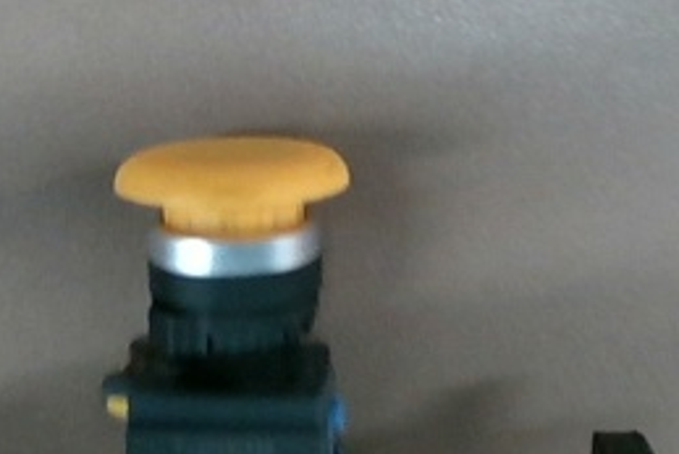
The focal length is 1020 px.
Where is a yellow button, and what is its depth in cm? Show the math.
Location: (216, 187)
Endpoints: (116, 187), (344, 187)
Apparent span = 344 − 116 = 228 px
Actual span ≈ 4.0 cm
Depth = focal length × actual span ÷ apparent span = 1020 × 4.0 ÷ 228 = 17.9 cm
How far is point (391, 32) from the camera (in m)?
0.20
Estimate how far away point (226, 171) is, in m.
0.18
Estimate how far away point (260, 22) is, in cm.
19.7
